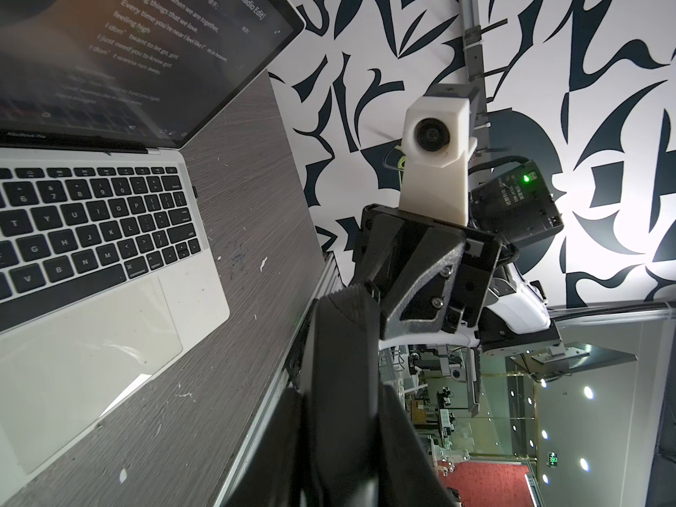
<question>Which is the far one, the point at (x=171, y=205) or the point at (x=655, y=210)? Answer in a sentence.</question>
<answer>Of the point at (x=171, y=205) and the point at (x=655, y=210), the more remote from the camera is the point at (x=655, y=210).</answer>
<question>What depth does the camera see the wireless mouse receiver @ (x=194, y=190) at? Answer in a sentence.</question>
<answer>From the lens, the wireless mouse receiver @ (x=194, y=190) is about 36.6 cm away.</answer>
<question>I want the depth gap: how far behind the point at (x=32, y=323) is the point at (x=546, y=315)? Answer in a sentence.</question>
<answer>The depth gap between the point at (x=32, y=323) and the farther point at (x=546, y=315) is 24.2 cm.</answer>
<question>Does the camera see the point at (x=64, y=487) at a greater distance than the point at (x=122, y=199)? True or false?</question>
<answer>False</answer>
